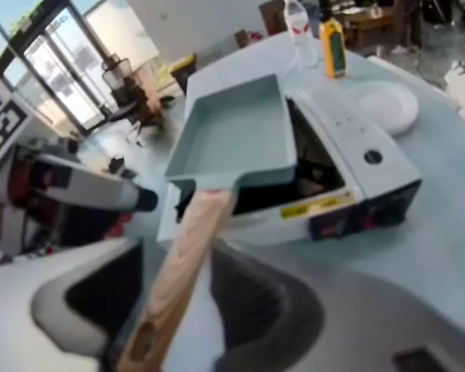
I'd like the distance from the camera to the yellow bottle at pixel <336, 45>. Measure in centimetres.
38.6
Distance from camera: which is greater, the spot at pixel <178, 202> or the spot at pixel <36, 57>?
spot at pixel <36, 57>
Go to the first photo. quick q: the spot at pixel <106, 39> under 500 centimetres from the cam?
yes
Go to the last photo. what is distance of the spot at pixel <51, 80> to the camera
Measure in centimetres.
232.9
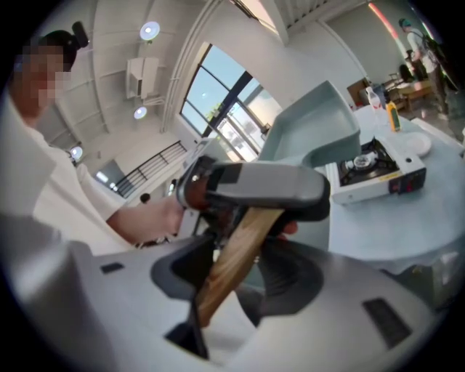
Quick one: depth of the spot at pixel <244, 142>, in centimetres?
419.6
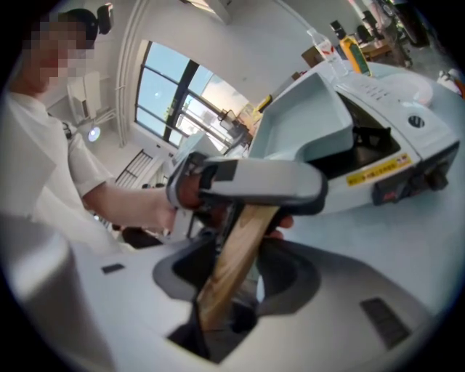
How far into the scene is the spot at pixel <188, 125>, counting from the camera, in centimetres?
368.7
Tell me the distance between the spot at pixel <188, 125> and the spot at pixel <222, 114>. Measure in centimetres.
196.6
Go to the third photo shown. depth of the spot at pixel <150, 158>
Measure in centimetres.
472.0
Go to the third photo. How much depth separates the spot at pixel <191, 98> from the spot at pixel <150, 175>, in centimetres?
144.1
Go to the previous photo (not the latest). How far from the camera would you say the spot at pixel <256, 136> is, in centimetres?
381.5
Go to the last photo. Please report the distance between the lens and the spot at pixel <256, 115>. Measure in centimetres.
292.6
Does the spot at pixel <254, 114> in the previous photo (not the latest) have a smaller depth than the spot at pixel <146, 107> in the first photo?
no
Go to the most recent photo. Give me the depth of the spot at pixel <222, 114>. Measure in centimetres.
245.8
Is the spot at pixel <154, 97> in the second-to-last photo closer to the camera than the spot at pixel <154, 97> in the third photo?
no
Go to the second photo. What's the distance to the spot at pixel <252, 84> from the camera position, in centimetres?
268.7
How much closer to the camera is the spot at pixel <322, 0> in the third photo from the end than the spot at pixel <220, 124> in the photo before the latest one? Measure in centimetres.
384.2
